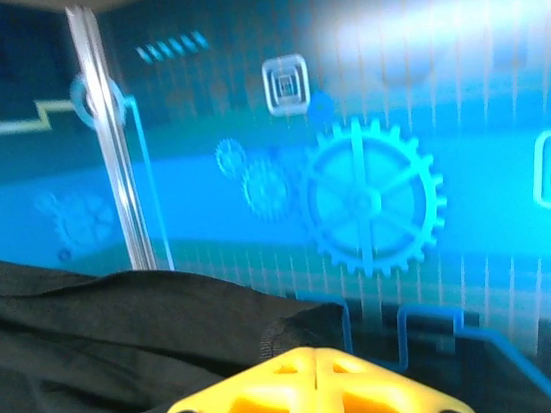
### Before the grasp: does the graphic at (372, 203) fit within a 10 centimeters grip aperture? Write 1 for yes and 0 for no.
0

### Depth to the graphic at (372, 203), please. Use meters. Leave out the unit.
0.696

